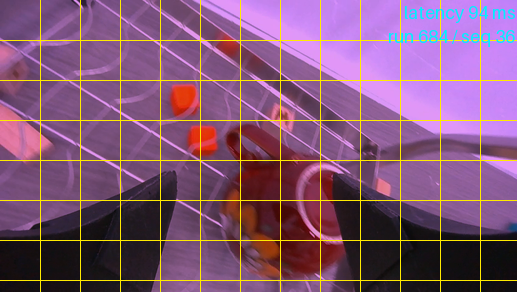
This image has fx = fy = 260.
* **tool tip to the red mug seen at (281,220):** 4.3 centimeters.
